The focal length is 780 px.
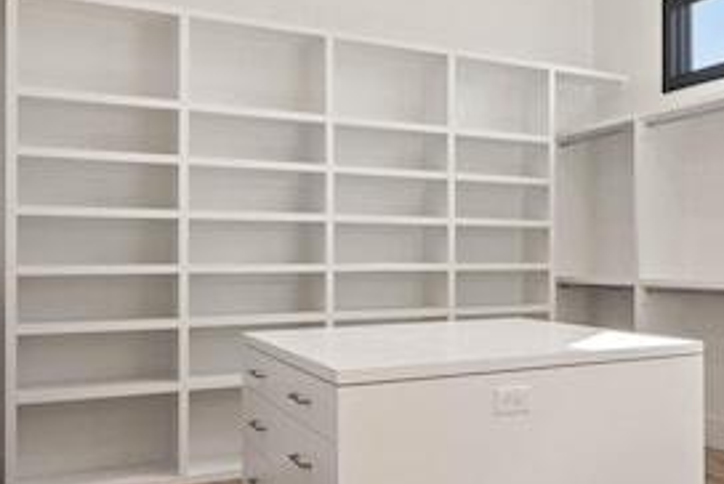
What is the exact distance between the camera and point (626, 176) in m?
4.58

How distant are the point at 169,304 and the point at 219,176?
66 centimetres

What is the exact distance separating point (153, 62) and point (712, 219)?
2.91 m

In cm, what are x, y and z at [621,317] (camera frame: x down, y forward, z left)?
(46, 453, -158)

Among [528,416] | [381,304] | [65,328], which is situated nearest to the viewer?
[528,416]

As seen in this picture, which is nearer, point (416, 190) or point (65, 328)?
point (65, 328)

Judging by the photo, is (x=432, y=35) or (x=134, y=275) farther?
(x=432, y=35)

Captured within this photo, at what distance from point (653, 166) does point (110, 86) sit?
2.72 meters

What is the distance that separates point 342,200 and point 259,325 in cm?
82

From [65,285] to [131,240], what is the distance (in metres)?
0.34

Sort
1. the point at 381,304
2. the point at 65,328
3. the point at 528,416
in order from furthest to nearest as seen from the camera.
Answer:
the point at 381,304
the point at 65,328
the point at 528,416

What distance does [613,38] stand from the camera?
4.86m

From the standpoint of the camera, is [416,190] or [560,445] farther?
[416,190]

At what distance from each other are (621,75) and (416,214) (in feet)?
5.24

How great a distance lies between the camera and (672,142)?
4.11 meters

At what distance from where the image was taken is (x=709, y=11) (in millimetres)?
4185

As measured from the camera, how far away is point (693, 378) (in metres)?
2.05

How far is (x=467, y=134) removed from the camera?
4.20 meters

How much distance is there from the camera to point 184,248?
145 inches

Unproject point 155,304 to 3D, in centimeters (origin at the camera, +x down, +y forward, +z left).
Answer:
(30, 395, 93)

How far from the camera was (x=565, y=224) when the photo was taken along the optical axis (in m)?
4.84

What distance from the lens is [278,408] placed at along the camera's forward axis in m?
2.21

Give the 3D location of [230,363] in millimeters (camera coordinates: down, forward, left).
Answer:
(598, 4034, 611)
